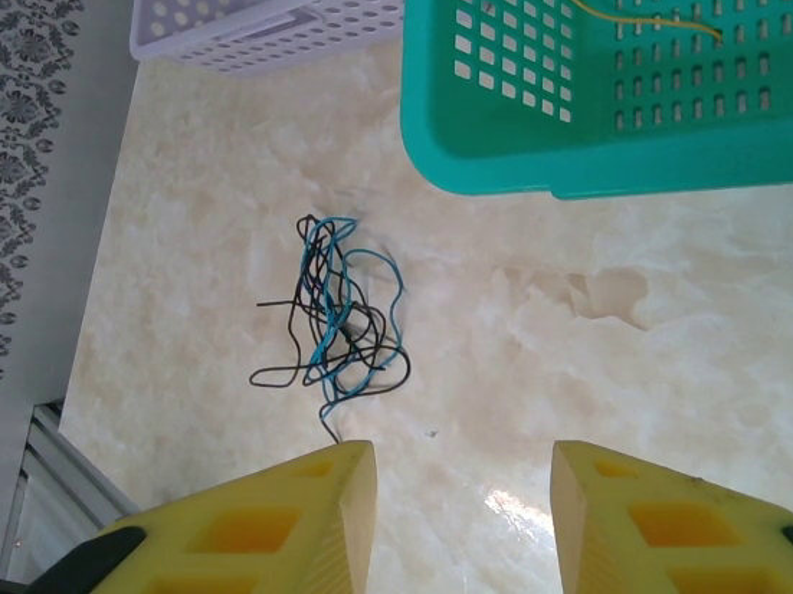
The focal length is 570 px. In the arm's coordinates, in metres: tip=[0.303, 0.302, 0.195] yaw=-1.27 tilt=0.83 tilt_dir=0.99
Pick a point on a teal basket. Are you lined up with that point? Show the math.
Teal basket: pixel (490, 120)
Going straight down, the gripper lands at: (704, 391)
Offset right in the picture ≈ -0.057 m
Offset up in the picture ≈ 0.110 m
Picture right, in the arm's axes = (cos(yaw), sin(yaw)) = (cos(-1.27), sin(-1.27)) = (0.296, -0.955)
Picture up, in the arm's axes = (-sin(yaw), cos(yaw)) = (0.955, 0.296)
Move = offset right · picture right + offset up · picture up = -0.057 · (0.296, -0.955) + 0.110 · (0.955, 0.296) = (0.088, 0.087) m
Target = tip + move = (0.303, 0.302) + (0.088, 0.087) = (0.391, 0.389) m
Length of the move = √(0.088² + 0.087²) = 0.124 m
Lined up (within 0.02 m)? 0.124 ≥ 0.02, so no
